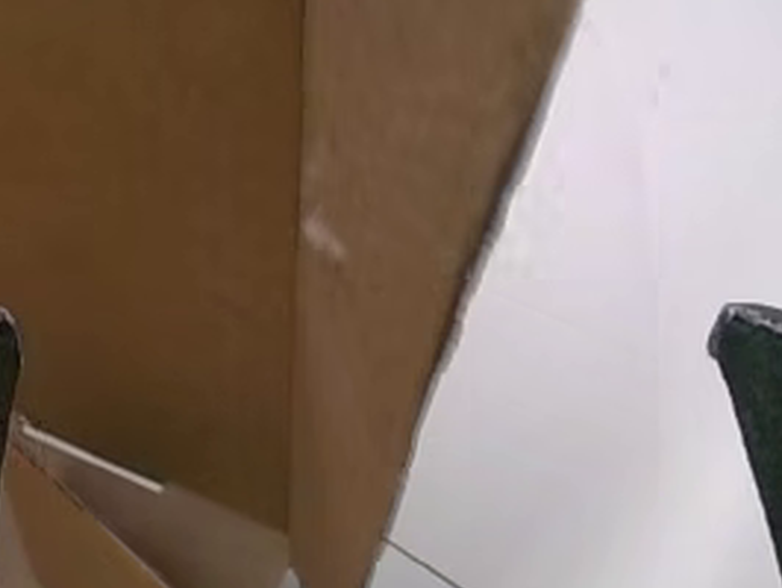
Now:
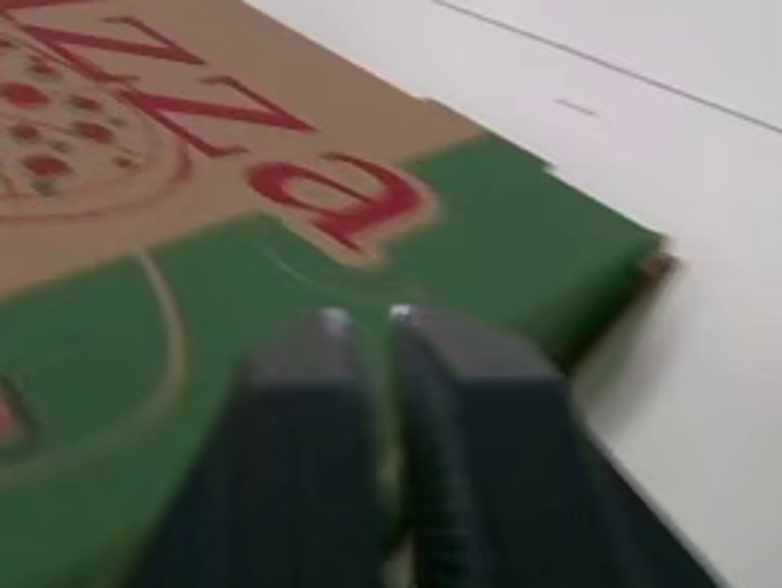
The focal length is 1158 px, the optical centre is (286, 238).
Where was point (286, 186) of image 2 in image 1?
out of view
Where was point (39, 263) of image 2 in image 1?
out of view
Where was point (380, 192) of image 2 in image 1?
out of view
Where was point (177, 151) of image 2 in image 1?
out of view
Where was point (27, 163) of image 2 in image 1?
out of view
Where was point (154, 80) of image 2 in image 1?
out of view
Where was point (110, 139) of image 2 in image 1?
out of view
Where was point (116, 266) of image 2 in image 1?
out of view
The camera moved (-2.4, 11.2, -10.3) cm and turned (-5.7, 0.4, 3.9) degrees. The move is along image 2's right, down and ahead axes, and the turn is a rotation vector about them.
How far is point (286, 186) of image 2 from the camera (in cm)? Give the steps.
Same point in image 1: out of view, so can't triangulate
Estimated depth: about 21.8 cm
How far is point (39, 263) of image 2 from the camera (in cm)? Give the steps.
Same point in image 1: out of view, so can't triangulate
Estimated depth: about 17.8 cm
